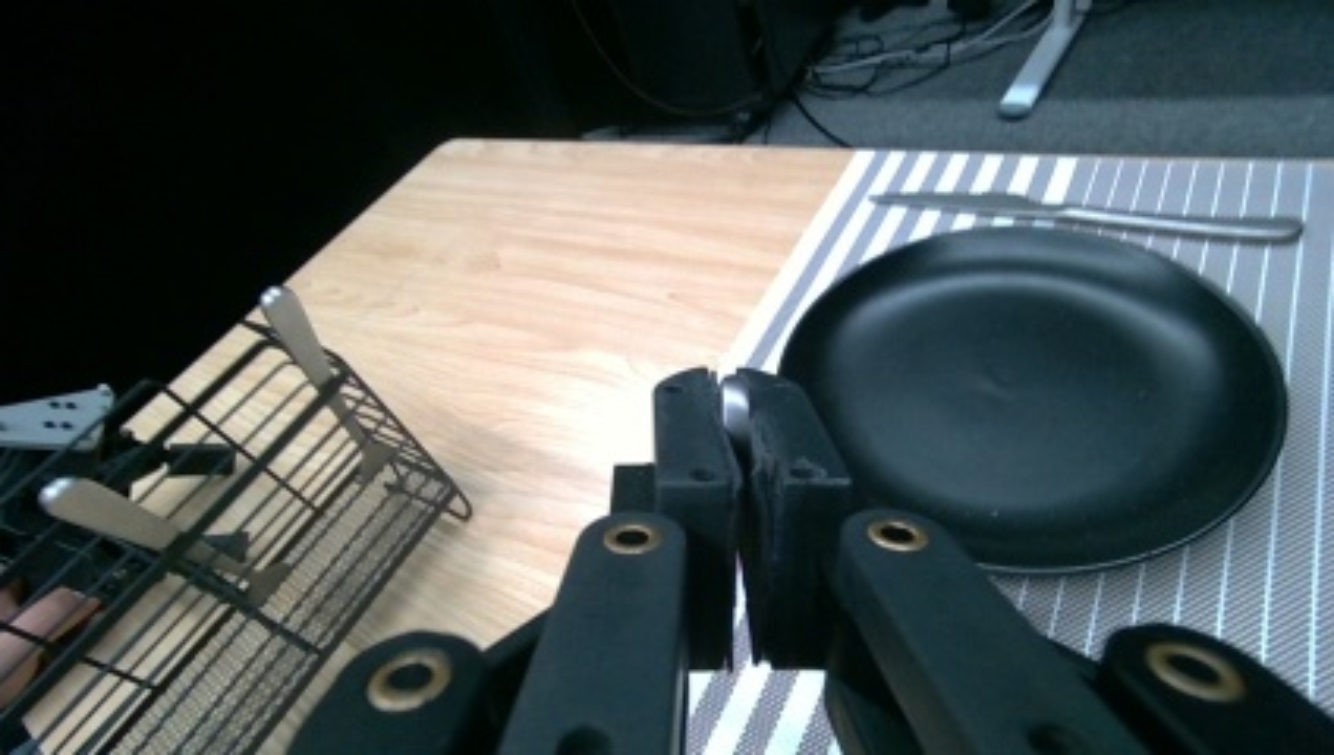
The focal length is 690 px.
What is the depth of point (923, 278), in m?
0.397
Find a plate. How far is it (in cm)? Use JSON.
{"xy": [1039, 394], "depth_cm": 33.4}
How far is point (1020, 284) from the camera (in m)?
0.378
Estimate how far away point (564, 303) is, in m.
0.509
